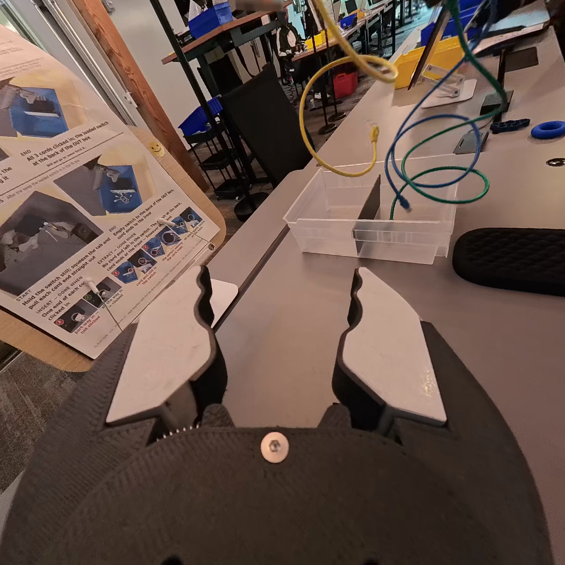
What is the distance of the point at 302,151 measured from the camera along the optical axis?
3.841 ft

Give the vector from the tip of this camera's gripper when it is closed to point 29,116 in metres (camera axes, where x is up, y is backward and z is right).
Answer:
(0.203, -0.158, -0.322)

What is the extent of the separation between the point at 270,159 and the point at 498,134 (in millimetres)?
746

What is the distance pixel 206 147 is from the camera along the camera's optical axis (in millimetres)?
4616

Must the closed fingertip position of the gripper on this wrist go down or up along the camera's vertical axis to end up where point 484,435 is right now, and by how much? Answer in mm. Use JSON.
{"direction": "down", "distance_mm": 45}

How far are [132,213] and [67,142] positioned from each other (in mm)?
111

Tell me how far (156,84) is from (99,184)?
17.292 ft

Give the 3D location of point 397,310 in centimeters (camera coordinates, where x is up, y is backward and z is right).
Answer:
(-1.1, -9.3, 4.5)

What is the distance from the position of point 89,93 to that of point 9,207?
0.201 metres

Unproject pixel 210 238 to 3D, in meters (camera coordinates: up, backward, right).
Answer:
(0.081, -0.440, -0.134)

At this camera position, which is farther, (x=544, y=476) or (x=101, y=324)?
(x=101, y=324)

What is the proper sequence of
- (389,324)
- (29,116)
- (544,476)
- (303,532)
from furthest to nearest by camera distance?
(29,116), (544,476), (389,324), (303,532)

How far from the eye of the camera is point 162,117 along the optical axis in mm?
2514

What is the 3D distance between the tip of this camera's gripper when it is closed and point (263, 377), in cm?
29.1

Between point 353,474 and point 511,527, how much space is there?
0.093ft

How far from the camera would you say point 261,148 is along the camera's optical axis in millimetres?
970

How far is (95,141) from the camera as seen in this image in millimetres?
340

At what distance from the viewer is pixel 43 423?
1412mm

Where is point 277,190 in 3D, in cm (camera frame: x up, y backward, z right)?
(31.9, -82.5, -1.9)

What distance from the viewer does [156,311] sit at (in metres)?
0.093

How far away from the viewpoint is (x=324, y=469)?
0.047 meters

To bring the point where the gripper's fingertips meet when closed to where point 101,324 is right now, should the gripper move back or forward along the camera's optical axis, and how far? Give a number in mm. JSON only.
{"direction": "forward", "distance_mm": 184}

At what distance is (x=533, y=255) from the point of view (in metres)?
0.356

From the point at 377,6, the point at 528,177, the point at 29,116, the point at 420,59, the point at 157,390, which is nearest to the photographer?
the point at 157,390

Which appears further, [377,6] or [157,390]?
[377,6]

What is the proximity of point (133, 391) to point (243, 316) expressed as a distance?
0.423 meters

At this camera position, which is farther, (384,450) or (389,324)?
(389,324)
